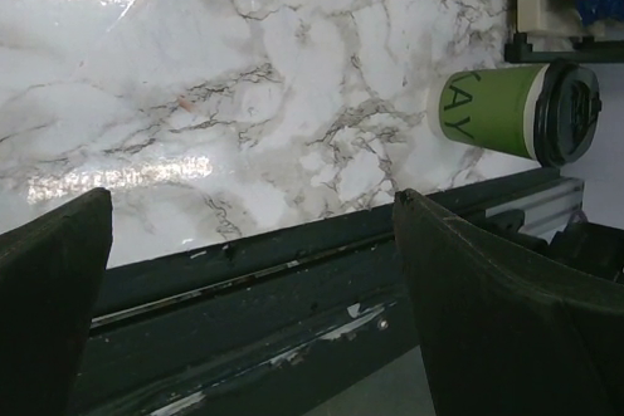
**Question:** how far r the fingers from the black lid at x=568, y=106
Give it in metres. No need to be exact.
**Answer:** 0.34 metres.

